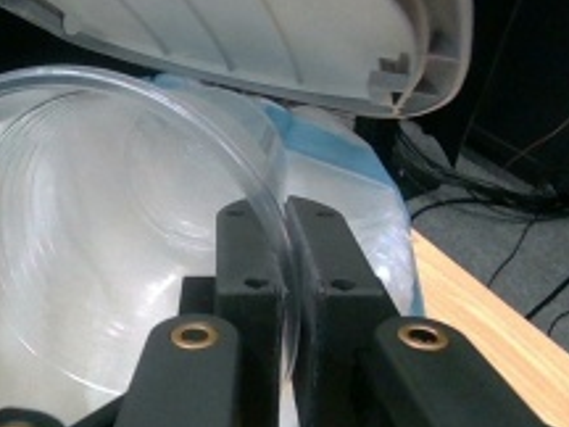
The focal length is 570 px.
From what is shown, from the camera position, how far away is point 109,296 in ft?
0.574

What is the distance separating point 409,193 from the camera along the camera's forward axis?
1642mm

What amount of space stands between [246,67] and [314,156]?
52 mm

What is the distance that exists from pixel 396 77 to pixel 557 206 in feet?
5.221

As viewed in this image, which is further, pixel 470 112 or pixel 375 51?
pixel 470 112

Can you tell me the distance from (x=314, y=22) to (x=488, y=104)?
4.997ft

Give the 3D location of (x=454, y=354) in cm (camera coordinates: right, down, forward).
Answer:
(2.0, 1.7, 7.0)

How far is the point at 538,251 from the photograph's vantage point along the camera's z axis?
59.37 inches

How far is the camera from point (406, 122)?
5.701 ft

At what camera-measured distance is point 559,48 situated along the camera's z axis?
138.0cm

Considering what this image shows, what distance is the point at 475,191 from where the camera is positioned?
1.637 meters

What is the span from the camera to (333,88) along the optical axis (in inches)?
9.24

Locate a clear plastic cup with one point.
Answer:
(85,251)

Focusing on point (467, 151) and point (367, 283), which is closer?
point (367, 283)

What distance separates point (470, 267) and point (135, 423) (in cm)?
147.1

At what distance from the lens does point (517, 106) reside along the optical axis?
1524mm

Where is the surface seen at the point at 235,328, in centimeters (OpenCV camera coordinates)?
(-0.7, 1.5, 7.4)

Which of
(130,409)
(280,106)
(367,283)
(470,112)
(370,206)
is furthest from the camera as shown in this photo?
(470,112)
